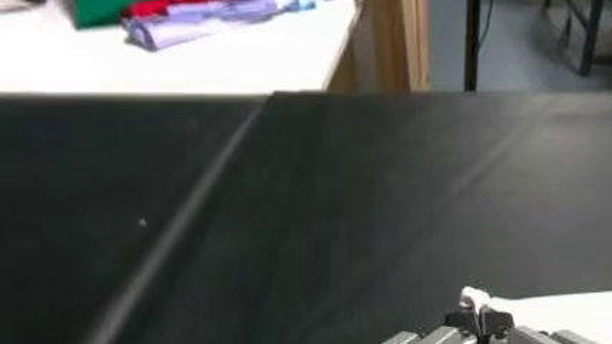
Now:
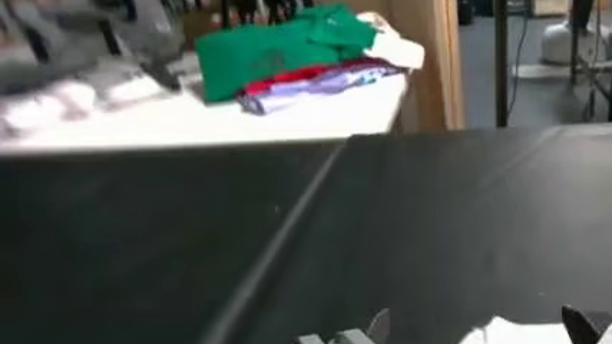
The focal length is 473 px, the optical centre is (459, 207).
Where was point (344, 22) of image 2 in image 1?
out of view
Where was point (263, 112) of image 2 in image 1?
[153, 46]
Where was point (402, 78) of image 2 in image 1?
[351, 2]
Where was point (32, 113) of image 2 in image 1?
out of view
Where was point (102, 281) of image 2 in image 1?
out of view
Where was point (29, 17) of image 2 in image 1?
out of view
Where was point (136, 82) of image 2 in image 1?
out of view
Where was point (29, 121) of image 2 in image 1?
out of view
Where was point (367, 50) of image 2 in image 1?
out of view
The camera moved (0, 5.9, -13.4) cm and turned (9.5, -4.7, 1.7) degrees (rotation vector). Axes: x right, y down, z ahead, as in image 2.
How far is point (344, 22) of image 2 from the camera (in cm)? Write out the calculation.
Match in image 1: out of view, so can't triangulate
Depth ≈ 81.1 cm
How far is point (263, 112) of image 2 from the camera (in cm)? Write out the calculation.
Match in image 1: (153, 46)
Lens distortion: small
Without the rotation = (153, 46) rotated by (-9.5, 4.7, -1.7) degrees = (213, 143)
Shift in x = 213 − 263 = -50 px
Pixels from centre = 213 − 459 = -246 px
Depth = (focal length × move right − pixels from centre × move ahead) ÷ shift = (473 × 0 − (-246) × (-13.4)) ÷ (-50) = (0 − 3296.4) ÷ (-50) = -3296.4 ÷ (-50) = 65.9 cm
